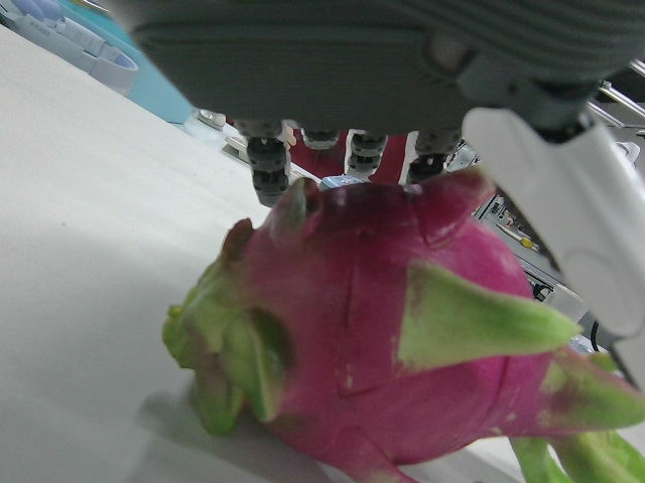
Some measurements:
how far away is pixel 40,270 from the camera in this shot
About 180 mm

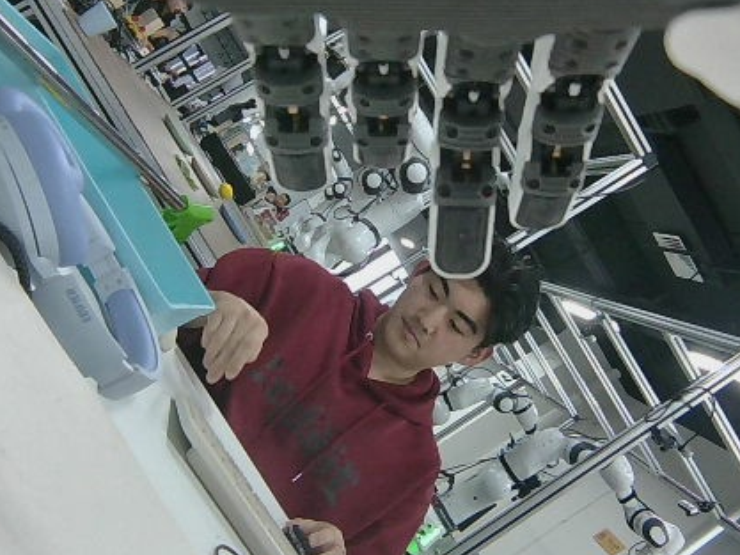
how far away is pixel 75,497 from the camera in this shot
About 339 mm

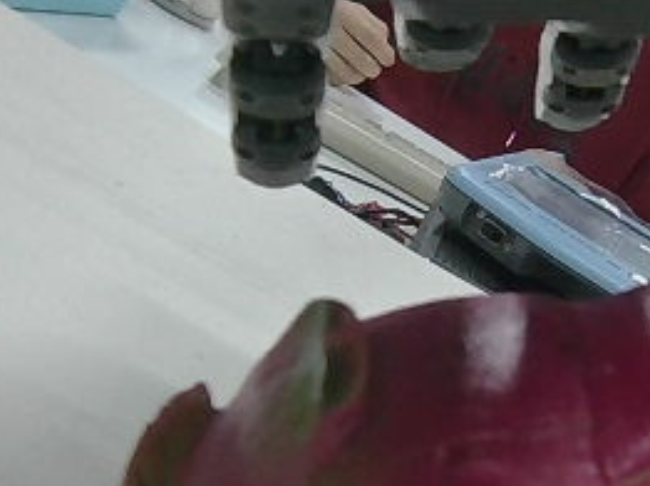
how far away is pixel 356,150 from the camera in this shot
About 918 mm

